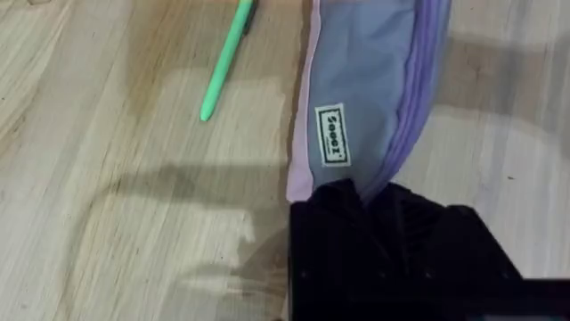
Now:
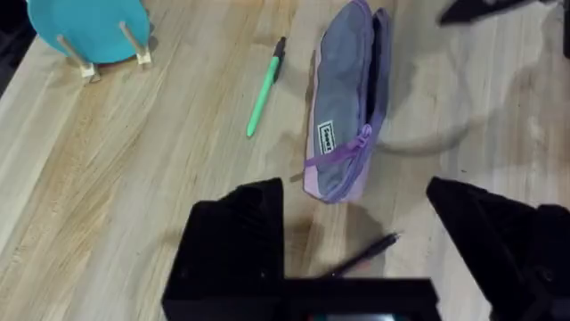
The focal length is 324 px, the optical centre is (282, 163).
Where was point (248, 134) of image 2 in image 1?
[204, 116]
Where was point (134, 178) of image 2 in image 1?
[17, 184]
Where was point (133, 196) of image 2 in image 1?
[14, 213]
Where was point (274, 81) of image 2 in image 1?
[246, 32]
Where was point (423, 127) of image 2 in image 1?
[460, 111]
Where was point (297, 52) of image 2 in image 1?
out of view
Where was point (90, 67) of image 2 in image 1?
out of view
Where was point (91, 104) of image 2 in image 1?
out of view
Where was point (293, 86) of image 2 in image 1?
[274, 43]
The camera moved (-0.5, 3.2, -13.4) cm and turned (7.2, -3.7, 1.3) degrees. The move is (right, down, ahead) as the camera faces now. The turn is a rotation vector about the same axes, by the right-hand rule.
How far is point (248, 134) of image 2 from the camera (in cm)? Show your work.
Same point in image 1: (204, 116)
Lens distortion: small
Corrected for the turn = (204, 116) rotated by (-7.2, 3.7, -1.3) degrees = (226, 159)
Parallax in y = 159 - 134 = 25 px
Pixels from centre = 159 - 163 = -4 px
Depth = (focal length × move down - pixels from centre × move ahead) / parallax = (324 × 3.2 - (-4) × (-13.4)) / 25 = (1036.8 - 53.6) / 25 = 983.2 / 25 = 39.3 cm
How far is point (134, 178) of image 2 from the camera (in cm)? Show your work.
Same point in image 1: (17, 184)
Lens distortion: small
Corrected for the turn = (17, 184) rotated by (-7.2, 3.7, -1.3) degrees = (47, 229)
Parallax in x = 47 - 134 = -87 px
Pixels from centre = 47 - 282 = -235 px
Depth = (focal length × move right - pixels from centre × move ahead) / parallax = (324 × (-0.5) - (-235) × (-13.4)) / (-87) = (-162 - 3149) / (-87) = -3311 / (-87) = 38.1 cm
